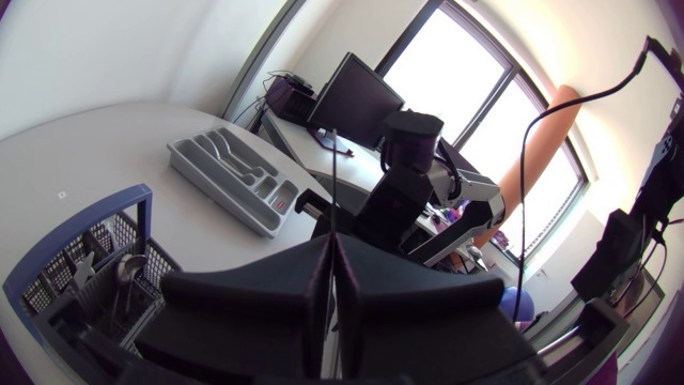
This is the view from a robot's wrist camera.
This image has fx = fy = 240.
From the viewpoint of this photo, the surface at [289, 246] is 59.0 centimetres away.
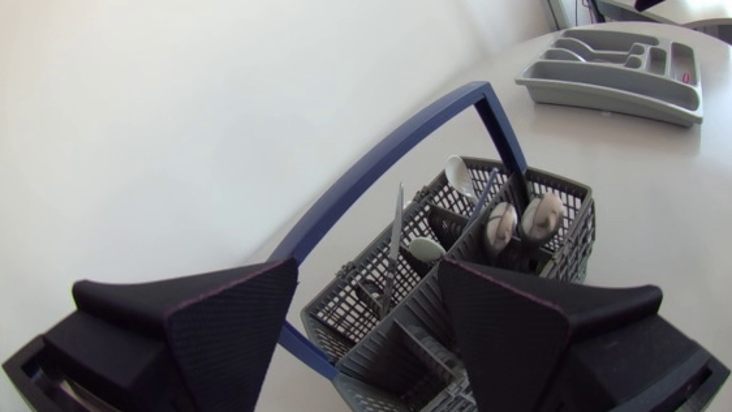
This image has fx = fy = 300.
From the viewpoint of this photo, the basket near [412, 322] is 21.1 centimetres away.
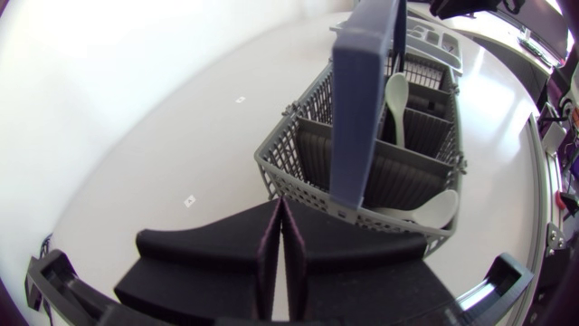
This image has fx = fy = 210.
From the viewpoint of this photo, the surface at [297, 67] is 46.2 centimetres away.
